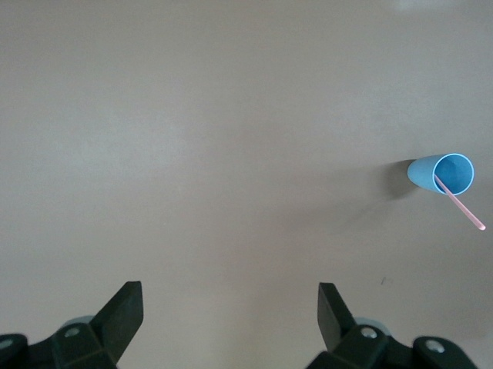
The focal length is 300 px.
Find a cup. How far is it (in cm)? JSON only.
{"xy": [443, 173], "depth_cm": 60.1}
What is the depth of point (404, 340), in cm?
68.2
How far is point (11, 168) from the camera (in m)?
0.603
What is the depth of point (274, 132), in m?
0.620
